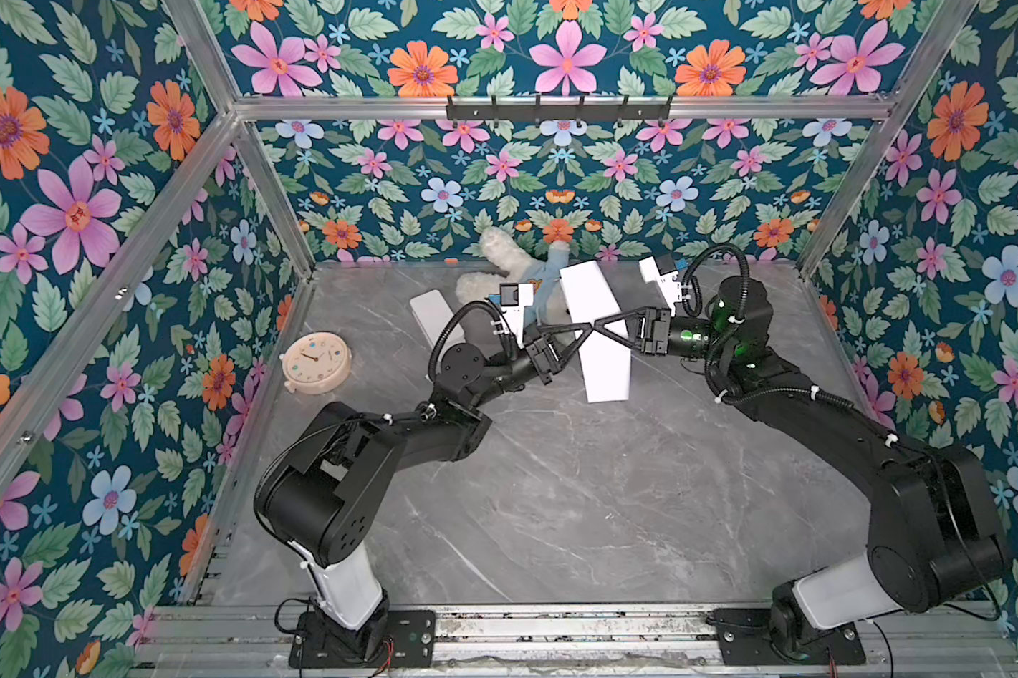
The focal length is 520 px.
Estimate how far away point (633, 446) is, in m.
0.947
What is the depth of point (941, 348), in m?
0.883
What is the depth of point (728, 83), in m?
0.930
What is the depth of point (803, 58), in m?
0.895
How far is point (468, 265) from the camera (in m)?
1.254
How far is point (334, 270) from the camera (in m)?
1.240
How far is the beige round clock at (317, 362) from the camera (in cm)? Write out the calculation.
Edge pixels: (281, 362), (353, 362)
True span ≈ 14.3 cm
Apparent span = 353 − 281 = 72 px
Distance from the camera = focal length × true span / apparent span = 520 × 14.3 / 72 = 103.3 cm
